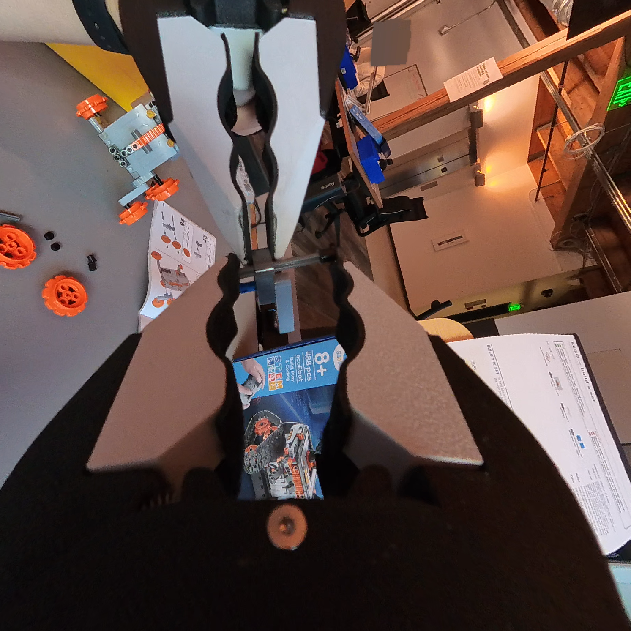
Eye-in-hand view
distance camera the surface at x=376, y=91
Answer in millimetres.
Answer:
About 3548 millimetres from the camera.
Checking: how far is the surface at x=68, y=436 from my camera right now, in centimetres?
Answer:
Maybe 7 centimetres.
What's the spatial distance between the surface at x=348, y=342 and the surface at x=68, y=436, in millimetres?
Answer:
Somewhere around 73 millimetres.
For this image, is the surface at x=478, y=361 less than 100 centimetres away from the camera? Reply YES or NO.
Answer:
YES.
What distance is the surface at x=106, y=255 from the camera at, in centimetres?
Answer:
It's roughly 37 centimetres from the lens.
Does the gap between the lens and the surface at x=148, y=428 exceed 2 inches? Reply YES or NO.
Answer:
YES.
